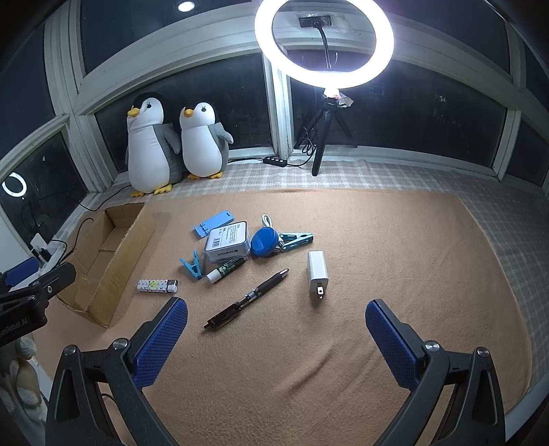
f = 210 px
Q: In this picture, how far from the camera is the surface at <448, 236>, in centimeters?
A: 32.0
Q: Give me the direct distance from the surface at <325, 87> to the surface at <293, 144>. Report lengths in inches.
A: 8.2
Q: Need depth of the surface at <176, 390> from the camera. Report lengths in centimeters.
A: 20.0
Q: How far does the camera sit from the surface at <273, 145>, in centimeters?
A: 56.3
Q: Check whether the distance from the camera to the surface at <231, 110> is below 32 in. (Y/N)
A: Y
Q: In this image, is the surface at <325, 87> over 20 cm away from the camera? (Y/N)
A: Y
